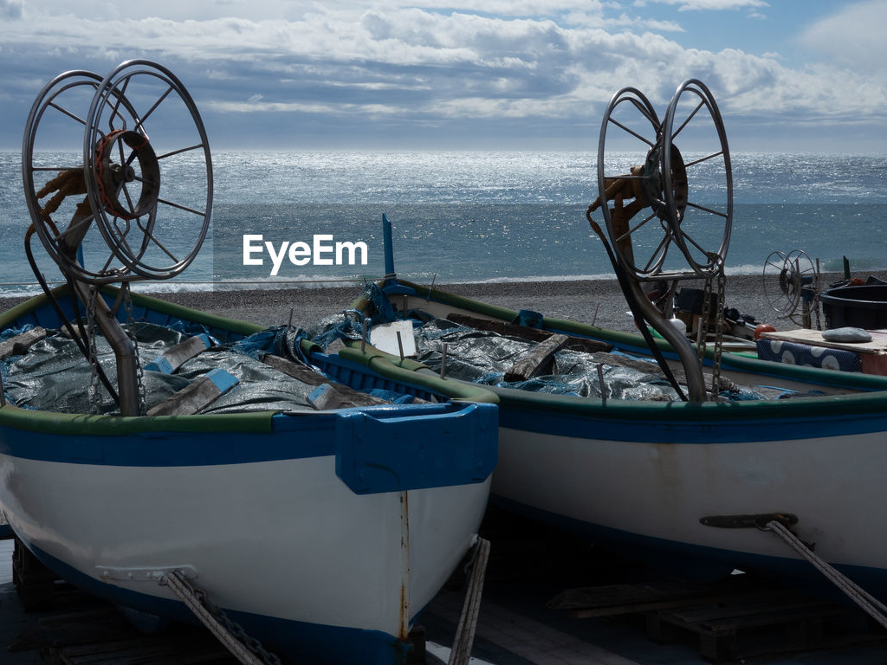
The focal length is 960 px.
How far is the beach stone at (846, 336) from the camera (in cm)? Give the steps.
Edges: (821, 334), (871, 334)
Real size ≈ 37.1 cm
Apparent size = 871 - 821 = 50 px
Depth = focal length * real size / apparent size = 960 * 37.1 / 50 = 712.3 cm
